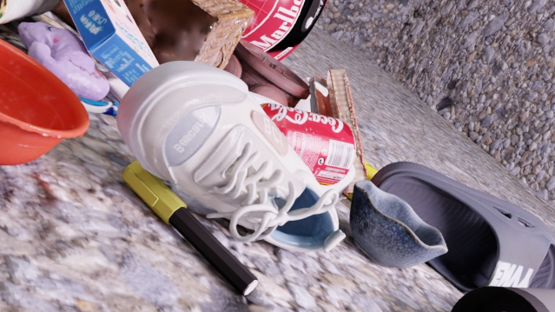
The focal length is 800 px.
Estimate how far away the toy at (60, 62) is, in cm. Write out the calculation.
Edge pixels: (22, 22), (107, 94)
Actual size across the view ≈ 9.5 cm
Size in pixels = √((107 − 22)² + (94 − 22)²) = 111 px
Distance = focal length × actual size / size in pixels = 800 × 9.5 / 111 = 68.5 cm
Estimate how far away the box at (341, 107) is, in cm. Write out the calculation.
Edge pixels: (325, 76), (350, 198)
Actual size across the view ≈ 14.9 cm
Size in pixels = √((350 − 325)² + (198 − 76)²) = 125 px
Distance = focal length × actual size / size in pixels = 800 × 14.9 / 125 = 95.4 cm
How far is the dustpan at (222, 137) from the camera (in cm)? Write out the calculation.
Edge pixels: (119, 104), (340, 196)
Actual size across the view ≈ 24.1 cm
Size in pixels = √((340 − 119)² + (196 − 104)²) = 239 px
Distance = focal length × actual size / size in pixels = 800 × 24.1 / 239 = 80.7 cm
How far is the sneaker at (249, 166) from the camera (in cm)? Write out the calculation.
Edge pixels: (136, 80), (338, 242)
Actual size across the view ≈ 18.8 cm
Size in pixels = √((338 − 136)² + (242 − 80)²) = 259 px
Distance = focal length × actual size / size in pixels = 800 × 18.8 / 259 = 58.1 cm
